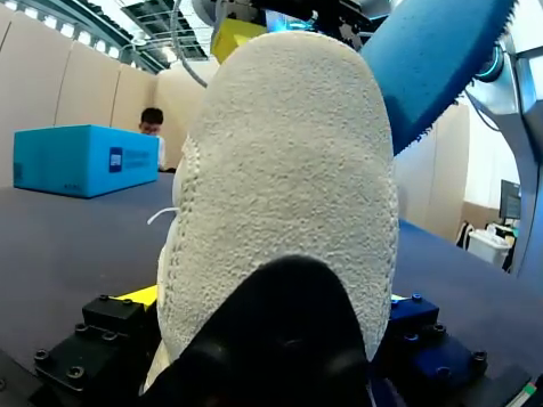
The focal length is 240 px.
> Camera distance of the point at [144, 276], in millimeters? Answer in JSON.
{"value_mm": 163}
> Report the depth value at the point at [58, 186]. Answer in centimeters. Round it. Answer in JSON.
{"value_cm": 35}
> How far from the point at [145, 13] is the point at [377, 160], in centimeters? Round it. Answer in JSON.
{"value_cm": 543}
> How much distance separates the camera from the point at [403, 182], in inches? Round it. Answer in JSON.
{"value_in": 83}
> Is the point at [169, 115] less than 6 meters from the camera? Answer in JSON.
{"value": true}
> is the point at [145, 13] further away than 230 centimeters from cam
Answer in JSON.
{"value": true}
